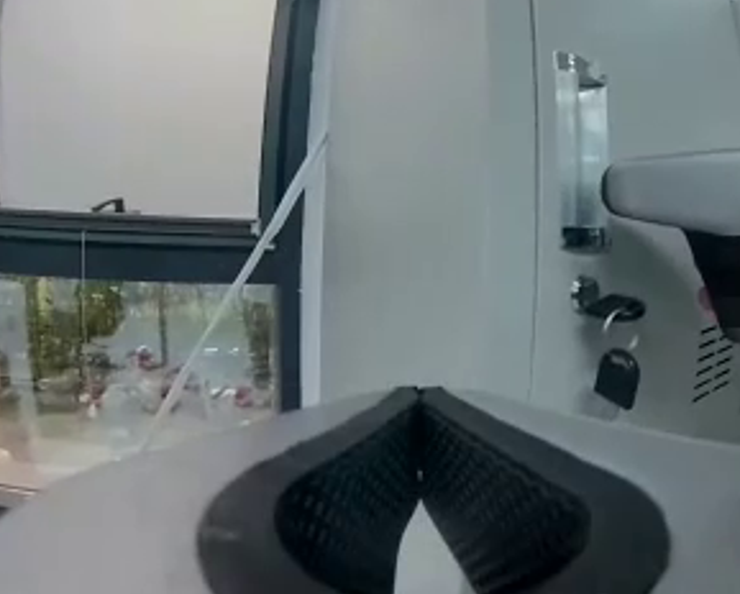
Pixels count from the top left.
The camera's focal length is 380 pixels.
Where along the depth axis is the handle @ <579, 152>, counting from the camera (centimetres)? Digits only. 17.4
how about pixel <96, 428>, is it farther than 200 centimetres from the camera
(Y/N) N
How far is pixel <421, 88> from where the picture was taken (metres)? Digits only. 0.218
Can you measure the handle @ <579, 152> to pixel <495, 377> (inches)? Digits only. 4.9
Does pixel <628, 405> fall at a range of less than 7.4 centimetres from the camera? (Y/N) N
